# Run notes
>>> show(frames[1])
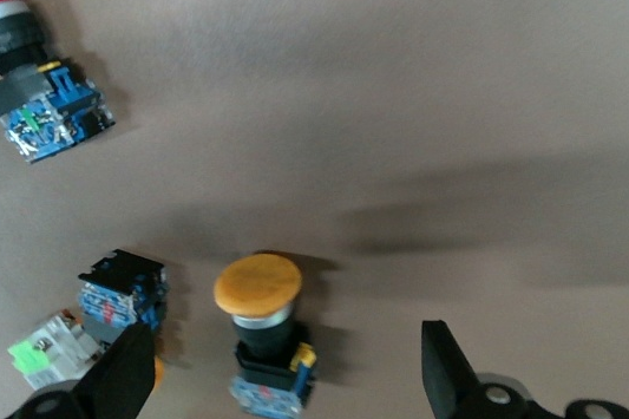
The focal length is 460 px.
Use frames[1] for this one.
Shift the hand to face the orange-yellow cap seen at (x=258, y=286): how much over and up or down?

left: 0.6 in, then up: 0.1 in

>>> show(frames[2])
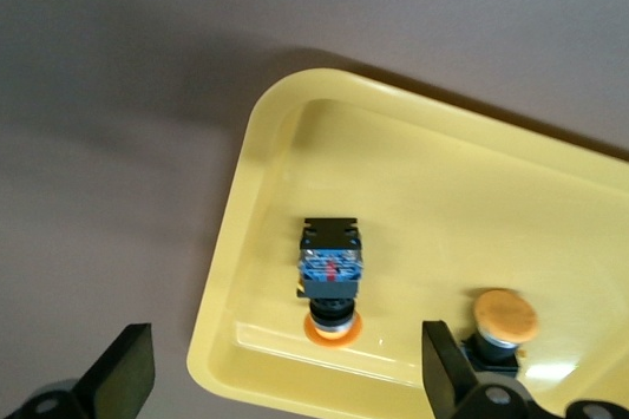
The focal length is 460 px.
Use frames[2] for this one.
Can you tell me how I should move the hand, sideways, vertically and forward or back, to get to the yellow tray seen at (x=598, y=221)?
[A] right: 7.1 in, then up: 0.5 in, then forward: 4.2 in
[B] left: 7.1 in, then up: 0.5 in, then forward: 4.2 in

[A]

